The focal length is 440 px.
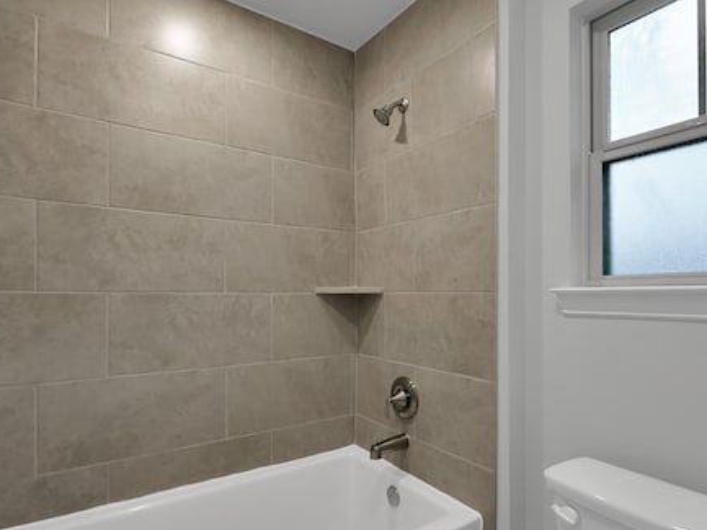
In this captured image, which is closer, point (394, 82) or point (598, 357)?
point (598, 357)

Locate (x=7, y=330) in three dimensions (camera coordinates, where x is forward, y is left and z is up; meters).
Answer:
(1.41, 1.08, -0.21)

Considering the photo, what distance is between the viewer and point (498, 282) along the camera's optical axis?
142 centimetres

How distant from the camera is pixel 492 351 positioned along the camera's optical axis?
4.69ft

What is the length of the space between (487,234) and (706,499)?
0.91 m

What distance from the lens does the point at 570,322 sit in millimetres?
1333

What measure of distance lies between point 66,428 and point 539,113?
74.6 inches

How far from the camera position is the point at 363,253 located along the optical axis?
207cm

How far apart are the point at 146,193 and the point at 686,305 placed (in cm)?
173

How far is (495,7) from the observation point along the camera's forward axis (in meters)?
1.50

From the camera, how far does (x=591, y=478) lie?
1088mm

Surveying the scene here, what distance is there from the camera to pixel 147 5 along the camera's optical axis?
1704 millimetres

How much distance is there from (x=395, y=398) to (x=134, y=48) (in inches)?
64.2

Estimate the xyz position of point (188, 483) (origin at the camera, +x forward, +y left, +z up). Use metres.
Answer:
(1.65, 0.63, -0.84)

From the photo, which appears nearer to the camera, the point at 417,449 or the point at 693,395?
the point at 693,395

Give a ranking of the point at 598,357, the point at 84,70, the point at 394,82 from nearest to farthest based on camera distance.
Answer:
the point at 598,357
the point at 84,70
the point at 394,82

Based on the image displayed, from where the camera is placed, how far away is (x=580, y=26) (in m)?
1.43

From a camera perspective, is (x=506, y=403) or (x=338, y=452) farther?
(x=338, y=452)

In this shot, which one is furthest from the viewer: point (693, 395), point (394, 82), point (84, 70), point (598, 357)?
point (394, 82)

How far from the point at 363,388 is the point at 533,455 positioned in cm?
84

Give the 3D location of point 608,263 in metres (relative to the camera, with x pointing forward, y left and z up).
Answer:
(1.36, -0.81, 0.00)

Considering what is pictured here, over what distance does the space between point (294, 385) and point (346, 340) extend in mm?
324

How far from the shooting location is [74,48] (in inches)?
61.6
